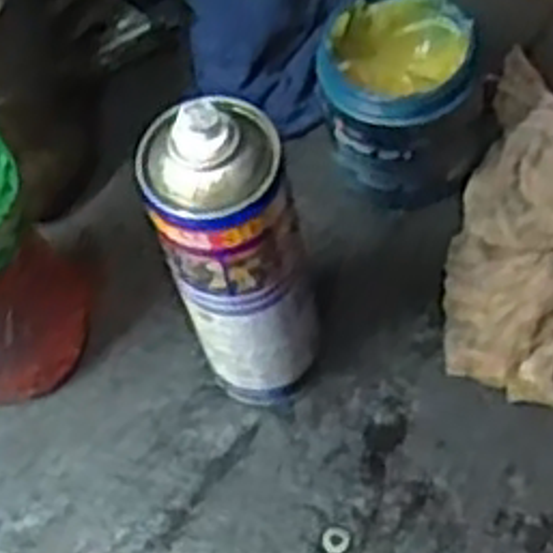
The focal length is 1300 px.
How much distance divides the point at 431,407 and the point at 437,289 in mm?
73

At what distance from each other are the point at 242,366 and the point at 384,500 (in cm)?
10.1

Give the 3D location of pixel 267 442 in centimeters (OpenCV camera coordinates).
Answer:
(-0.4, 8.8, 71.6)

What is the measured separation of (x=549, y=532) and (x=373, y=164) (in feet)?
0.73

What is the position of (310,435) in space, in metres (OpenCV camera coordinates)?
(0.019, 0.085, 0.715)

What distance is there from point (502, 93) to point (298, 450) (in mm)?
252

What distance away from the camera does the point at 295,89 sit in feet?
2.63

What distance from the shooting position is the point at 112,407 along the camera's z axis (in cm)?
74.1

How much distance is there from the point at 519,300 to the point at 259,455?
16.7 cm

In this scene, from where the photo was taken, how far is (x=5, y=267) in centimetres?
65.2

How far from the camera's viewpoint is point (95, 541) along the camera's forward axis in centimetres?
70.4

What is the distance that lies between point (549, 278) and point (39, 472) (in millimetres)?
299

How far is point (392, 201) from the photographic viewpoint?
0.78 m

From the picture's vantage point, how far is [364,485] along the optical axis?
0.70 meters

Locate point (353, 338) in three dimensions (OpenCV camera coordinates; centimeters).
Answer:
(4.4, 3.5, 74.9)

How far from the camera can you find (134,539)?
702mm

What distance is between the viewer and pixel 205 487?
0.71 metres

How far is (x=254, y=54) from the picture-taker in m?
0.77
